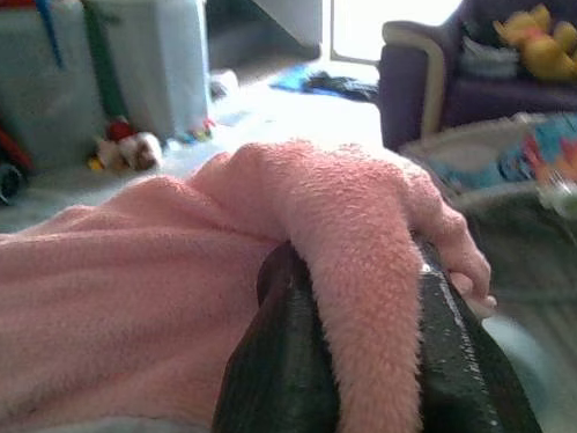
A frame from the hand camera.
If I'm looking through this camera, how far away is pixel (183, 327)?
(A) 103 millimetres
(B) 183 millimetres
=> (A)
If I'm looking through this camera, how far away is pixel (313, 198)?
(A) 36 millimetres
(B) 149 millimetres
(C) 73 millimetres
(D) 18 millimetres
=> (C)
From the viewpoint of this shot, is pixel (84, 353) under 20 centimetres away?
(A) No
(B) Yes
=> (B)
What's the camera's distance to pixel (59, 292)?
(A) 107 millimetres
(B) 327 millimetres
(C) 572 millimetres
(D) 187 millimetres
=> (A)
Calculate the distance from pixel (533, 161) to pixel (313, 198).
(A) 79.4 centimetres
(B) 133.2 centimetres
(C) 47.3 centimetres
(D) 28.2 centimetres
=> (B)
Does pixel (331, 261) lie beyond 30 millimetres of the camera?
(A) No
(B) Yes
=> (B)
